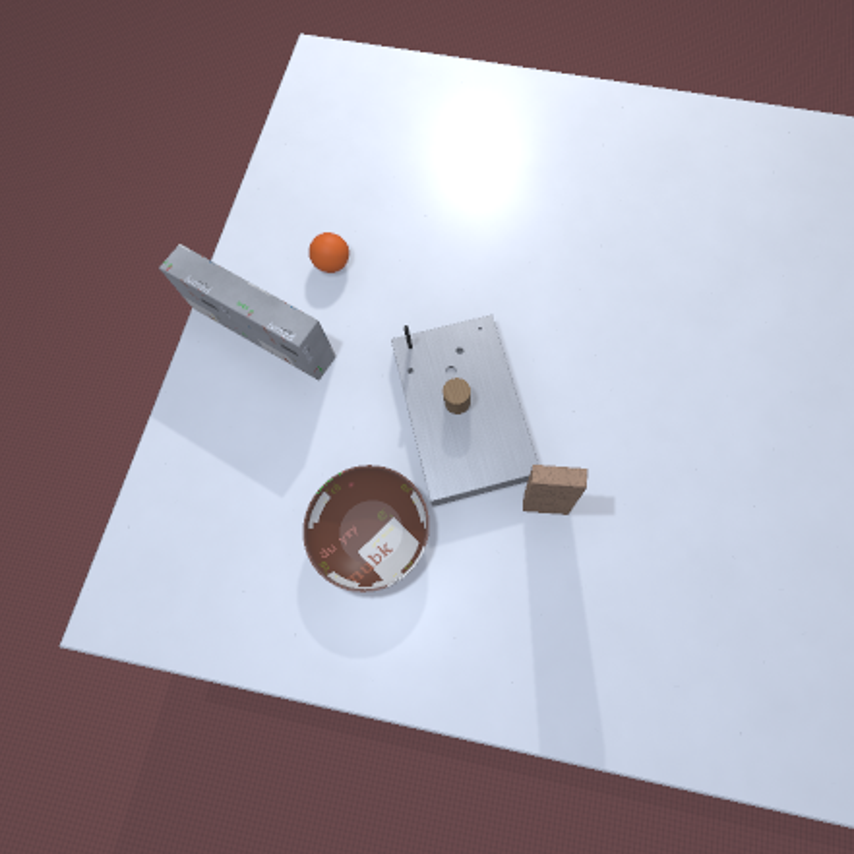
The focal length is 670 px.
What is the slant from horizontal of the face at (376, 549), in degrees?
0

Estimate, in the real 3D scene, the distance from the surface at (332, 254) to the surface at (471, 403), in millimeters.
207

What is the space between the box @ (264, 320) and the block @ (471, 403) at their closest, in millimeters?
57

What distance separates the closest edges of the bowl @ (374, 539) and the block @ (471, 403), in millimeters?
5

